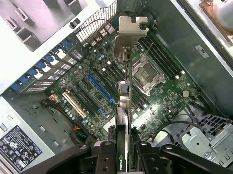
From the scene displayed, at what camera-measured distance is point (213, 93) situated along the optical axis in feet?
1.17

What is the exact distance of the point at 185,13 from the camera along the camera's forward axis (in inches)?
9.52

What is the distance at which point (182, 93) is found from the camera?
15.41 inches

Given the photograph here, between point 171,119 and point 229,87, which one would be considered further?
point 171,119

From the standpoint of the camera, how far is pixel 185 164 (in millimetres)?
87

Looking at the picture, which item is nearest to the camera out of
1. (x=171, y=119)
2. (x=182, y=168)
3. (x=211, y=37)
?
(x=182, y=168)

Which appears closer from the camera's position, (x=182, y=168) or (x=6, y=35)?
(x=182, y=168)

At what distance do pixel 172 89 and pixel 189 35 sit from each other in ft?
0.52

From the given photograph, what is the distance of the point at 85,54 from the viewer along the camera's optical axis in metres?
0.37

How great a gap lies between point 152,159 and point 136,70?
0.32m

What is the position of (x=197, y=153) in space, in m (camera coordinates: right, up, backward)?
(0.182, -0.145, -0.318)

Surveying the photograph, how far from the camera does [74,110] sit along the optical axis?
387 millimetres

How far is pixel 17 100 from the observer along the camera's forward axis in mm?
266

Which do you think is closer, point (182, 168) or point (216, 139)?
point (182, 168)

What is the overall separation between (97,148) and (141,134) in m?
0.31

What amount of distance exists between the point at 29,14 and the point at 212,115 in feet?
1.90

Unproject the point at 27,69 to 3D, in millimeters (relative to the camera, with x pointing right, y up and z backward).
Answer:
(-147, 31, -235)

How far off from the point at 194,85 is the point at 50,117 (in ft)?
1.25

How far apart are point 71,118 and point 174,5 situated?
1.127ft

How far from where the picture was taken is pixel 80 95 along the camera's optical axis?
1.271ft

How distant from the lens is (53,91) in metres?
0.39

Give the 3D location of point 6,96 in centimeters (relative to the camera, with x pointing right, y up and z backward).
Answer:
(-19.1, -1.4, -24.6)

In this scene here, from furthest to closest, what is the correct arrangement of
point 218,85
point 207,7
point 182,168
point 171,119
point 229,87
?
1. point 207,7
2. point 171,119
3. point 218,85
4. point 229,87
5. point 182,168
